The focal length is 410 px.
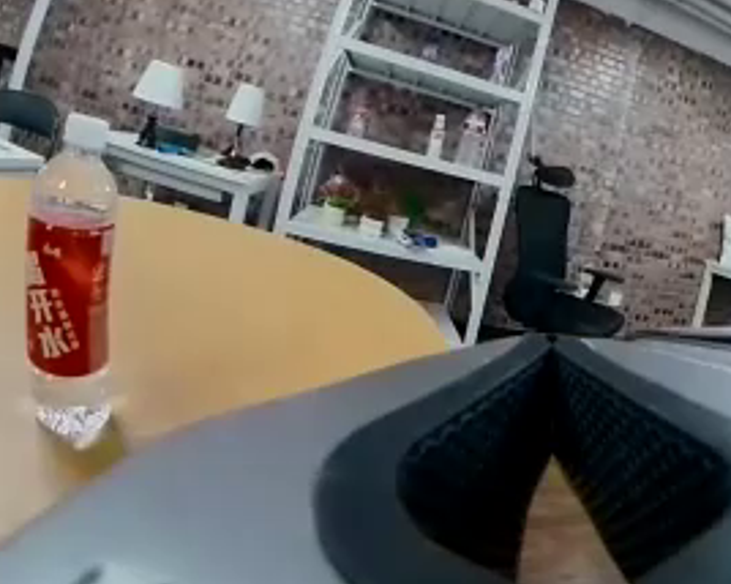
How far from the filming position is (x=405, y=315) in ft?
2.456

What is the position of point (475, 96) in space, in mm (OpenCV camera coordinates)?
(544, -1032, 2007)

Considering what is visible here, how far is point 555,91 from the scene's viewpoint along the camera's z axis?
2159 millimetres

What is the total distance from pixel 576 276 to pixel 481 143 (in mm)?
1237

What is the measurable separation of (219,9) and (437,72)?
153.0 centimetres

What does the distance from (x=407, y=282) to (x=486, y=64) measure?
4.710ft

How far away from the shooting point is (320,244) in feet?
8.393

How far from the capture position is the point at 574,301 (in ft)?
6.783

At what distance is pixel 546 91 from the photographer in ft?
7.102

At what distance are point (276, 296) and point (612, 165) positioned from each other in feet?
7.931

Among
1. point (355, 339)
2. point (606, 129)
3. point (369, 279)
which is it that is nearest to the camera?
point (355, 339)

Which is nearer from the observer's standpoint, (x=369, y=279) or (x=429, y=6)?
(x=369, y=279)

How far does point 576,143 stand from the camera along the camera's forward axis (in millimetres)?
2243

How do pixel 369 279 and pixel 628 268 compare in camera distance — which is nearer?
pixel 369 279

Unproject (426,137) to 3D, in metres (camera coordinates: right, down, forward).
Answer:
(0.322, -0.888, 2.332)

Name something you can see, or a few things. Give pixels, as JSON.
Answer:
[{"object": "bottle", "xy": [75, 287]}]

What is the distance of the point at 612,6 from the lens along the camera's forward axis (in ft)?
6.287

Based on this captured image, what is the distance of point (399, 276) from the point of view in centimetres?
260.1
